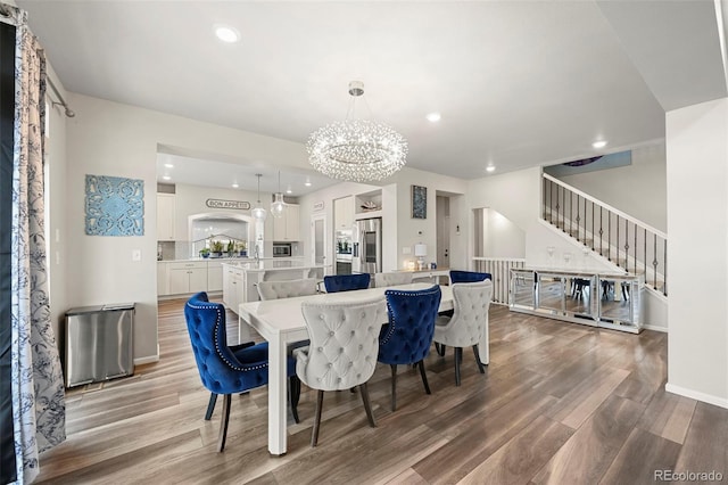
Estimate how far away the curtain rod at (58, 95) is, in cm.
255.5
